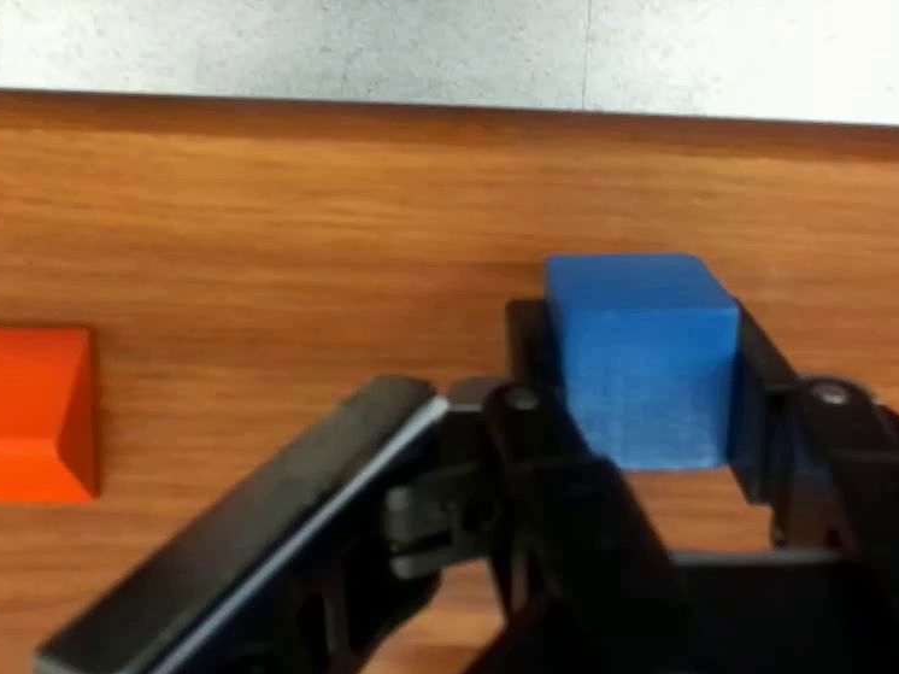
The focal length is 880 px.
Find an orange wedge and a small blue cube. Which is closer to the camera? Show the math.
Orange wedge: pixel (5, 417), depth: about 17.5 cm
Small blue cube: pixel (646, 374), depth: about 14.5 cm
Depths: 14.5 < 17.5
Answer: small blue cube
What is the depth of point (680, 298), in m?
0.147
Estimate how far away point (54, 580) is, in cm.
19.8
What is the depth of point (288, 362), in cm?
19.2
